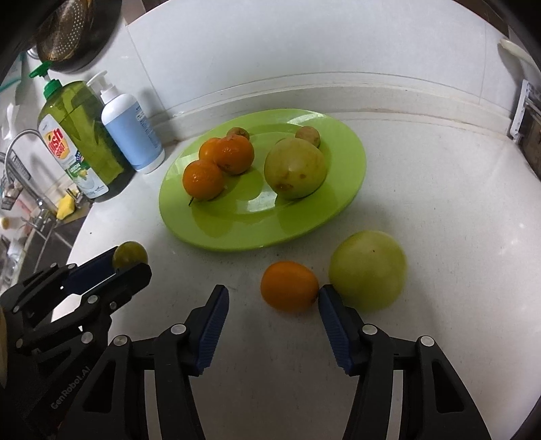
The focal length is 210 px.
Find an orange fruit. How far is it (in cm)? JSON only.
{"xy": [290, 287], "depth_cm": 11.6}
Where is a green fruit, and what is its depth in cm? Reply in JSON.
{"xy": [369, 265], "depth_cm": 9.9}
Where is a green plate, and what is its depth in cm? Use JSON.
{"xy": [247, 216], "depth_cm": 17.7}
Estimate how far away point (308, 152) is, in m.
0.146
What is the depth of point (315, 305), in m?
0.132
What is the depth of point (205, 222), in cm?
17.6
